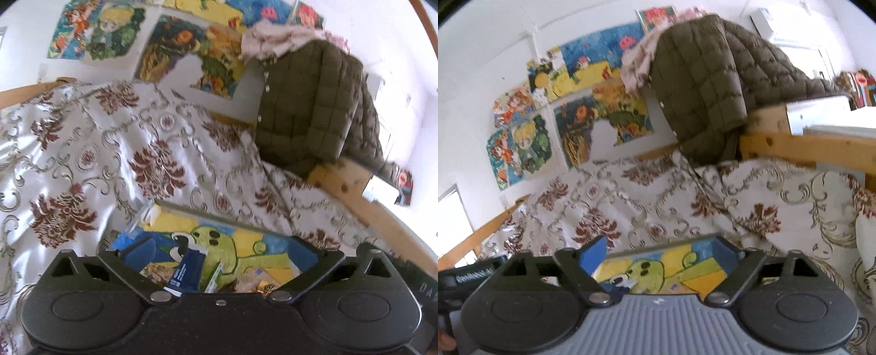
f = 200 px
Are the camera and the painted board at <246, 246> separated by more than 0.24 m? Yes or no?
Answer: yes
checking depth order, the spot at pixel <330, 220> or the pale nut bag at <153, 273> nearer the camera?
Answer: pale nut bag at <153, 273>
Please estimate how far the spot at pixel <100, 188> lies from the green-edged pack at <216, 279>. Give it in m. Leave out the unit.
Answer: 0.328
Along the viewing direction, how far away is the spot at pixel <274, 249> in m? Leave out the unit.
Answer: 0.458
